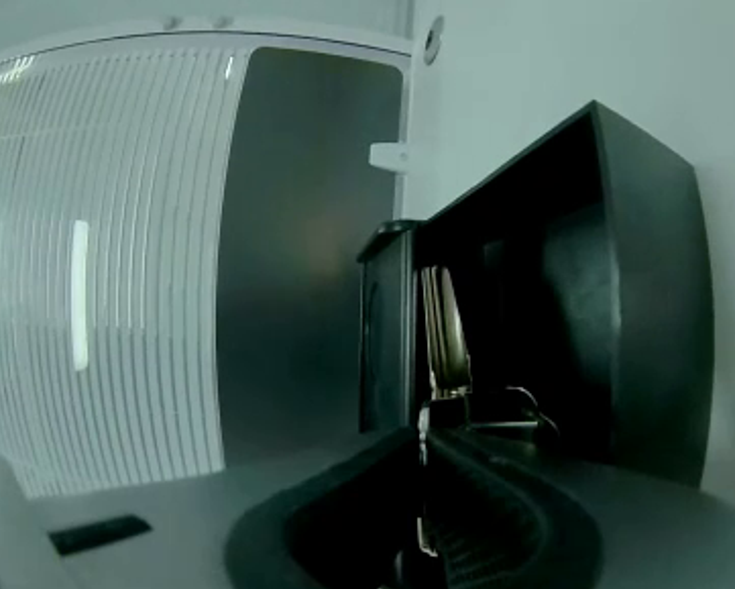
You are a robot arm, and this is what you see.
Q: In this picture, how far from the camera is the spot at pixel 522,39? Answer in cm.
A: 15.7 cm
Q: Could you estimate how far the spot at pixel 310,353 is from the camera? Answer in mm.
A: 429 mm
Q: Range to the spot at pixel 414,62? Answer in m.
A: 0.423 m
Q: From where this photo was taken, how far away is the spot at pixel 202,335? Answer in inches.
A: 17.7 in
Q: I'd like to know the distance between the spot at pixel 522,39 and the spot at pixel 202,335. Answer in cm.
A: 51.6 cm
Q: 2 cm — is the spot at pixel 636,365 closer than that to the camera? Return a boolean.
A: false
